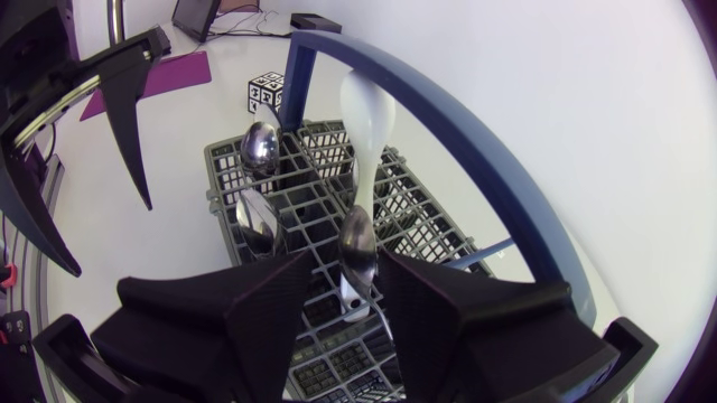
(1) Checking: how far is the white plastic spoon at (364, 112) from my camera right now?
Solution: 13.6 centimeters
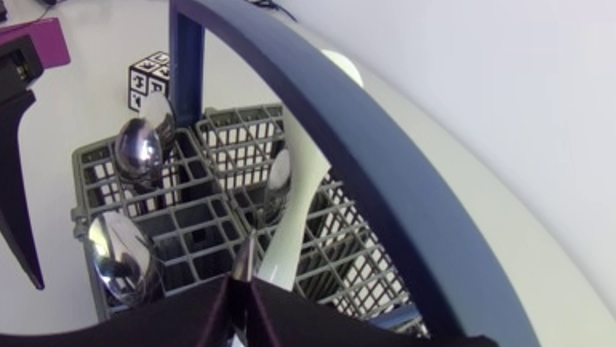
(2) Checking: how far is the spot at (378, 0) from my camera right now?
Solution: 67.4 centimeters
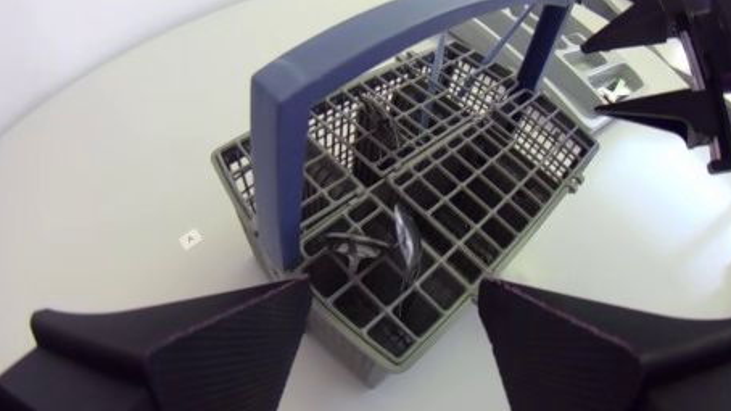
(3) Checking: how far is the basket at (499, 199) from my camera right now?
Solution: 19.0 centimeters
